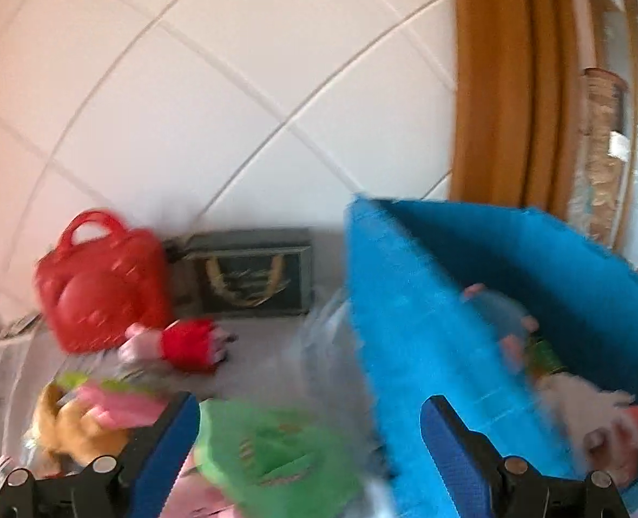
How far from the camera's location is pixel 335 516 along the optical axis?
0.288 meters

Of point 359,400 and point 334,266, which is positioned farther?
point 334,266

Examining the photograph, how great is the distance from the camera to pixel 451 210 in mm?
586

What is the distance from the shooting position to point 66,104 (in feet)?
1.776

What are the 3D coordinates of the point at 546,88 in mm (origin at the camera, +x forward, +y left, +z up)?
(686, -636, 510)

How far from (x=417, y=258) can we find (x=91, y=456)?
0.465 meters

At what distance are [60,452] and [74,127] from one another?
67.2cm

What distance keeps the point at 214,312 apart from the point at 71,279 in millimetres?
327

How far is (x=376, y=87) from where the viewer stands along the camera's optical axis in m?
0.742

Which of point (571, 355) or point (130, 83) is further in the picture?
point (130, 83)

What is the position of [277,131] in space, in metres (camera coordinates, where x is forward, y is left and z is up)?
(0.729, 0.092, 0.299)

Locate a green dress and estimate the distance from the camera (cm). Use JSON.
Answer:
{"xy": [276, 456], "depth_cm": 33.2}

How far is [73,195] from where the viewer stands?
24.79 inches

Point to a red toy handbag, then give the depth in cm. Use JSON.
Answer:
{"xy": [103, 283], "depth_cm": 53.3}

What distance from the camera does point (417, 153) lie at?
0.839 meters

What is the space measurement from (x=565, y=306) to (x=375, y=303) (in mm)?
370

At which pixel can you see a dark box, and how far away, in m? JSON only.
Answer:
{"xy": [249, 278], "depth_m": 0.690}

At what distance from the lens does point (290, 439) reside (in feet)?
1.189

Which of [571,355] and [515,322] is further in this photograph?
[571,355]

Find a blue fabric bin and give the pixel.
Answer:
(417,353)

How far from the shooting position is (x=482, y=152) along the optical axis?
765 mm
